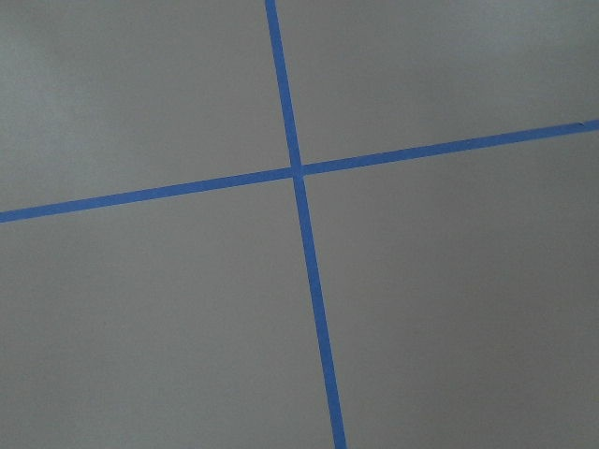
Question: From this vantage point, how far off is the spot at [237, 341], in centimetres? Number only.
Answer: 39.0

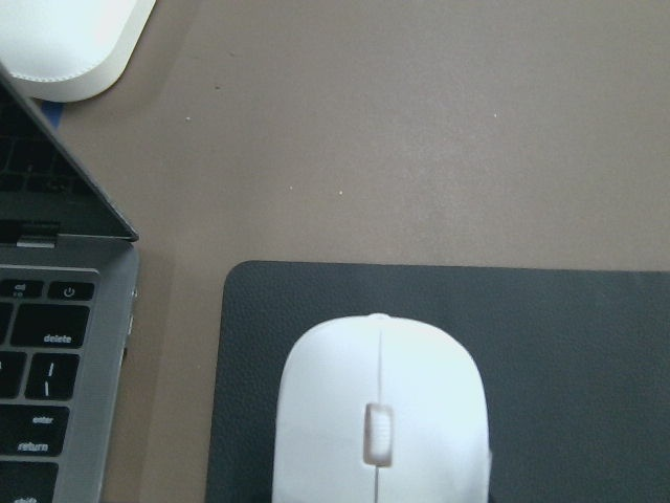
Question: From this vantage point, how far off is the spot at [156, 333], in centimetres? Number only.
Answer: 19.3

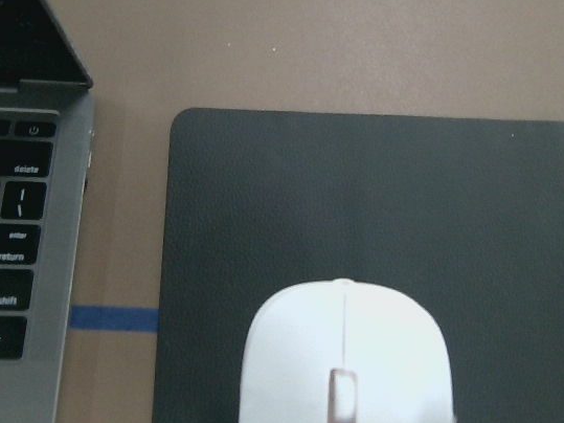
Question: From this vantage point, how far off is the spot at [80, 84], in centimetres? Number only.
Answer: 22.4

